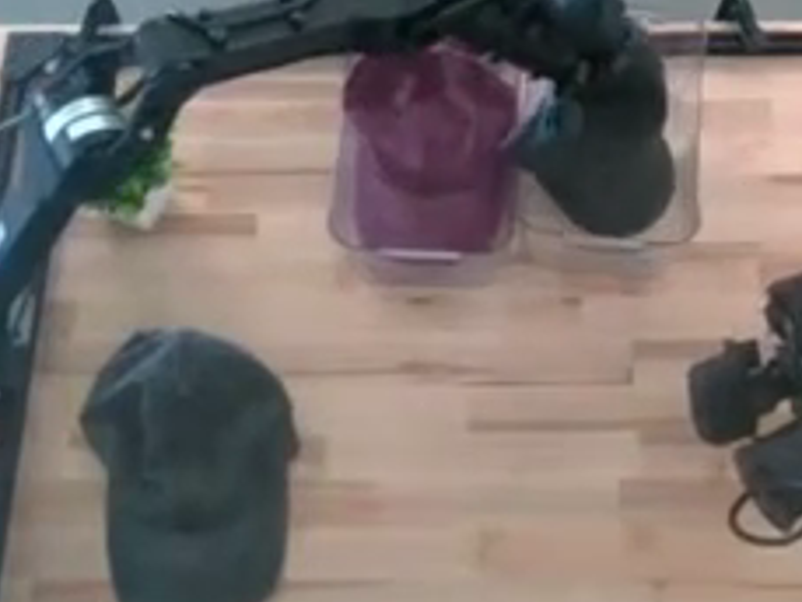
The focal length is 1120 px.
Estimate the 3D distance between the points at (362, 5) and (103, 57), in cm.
18.7
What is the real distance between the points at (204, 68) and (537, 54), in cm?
27.8
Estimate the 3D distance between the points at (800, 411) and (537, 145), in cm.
28.9
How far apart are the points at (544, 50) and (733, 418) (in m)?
0.319
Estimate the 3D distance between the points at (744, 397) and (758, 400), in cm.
2.6
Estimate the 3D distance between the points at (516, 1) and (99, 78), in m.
0.327
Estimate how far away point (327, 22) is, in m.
0.804
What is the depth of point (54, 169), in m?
0.780
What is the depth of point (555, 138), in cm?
89.2
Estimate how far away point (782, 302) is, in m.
0.797
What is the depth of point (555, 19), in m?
0.890
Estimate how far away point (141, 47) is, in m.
0.763
